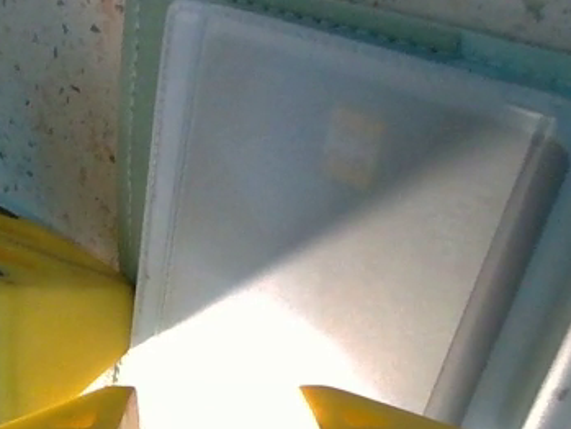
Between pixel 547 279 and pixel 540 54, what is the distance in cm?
2.9

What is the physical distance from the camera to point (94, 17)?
0.13 m

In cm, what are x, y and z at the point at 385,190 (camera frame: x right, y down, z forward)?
(1.4, -0.3, 9.3)

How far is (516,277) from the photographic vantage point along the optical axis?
3.43 inches

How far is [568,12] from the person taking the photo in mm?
83

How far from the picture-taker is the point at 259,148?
0.334 feet

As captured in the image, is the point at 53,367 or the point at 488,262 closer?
the point at 488,262

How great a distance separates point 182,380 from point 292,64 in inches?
2.68

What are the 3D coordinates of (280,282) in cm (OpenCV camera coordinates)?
(-0.1, 1.1, 10.8)

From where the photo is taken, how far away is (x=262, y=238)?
0.11m

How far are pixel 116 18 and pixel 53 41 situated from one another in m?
0.02

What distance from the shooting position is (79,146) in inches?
5.56

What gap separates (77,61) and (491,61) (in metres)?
0.09

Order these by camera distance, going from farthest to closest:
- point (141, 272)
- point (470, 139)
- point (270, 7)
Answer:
1. point (141, 272)
2. point (270, 7)
3. point (470, 139)

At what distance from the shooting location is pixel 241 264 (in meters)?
0.11

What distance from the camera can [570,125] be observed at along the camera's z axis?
3.09 inches

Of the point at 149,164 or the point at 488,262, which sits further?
the point at 149,164

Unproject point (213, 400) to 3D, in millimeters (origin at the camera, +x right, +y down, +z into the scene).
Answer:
(-14, 36, 125)

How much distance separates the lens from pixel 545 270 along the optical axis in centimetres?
8.5

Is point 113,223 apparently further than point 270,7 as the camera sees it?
Yes

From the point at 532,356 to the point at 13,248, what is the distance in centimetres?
9.3

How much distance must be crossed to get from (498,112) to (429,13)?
2.0 cm

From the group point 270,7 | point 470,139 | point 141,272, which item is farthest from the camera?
point 141,272
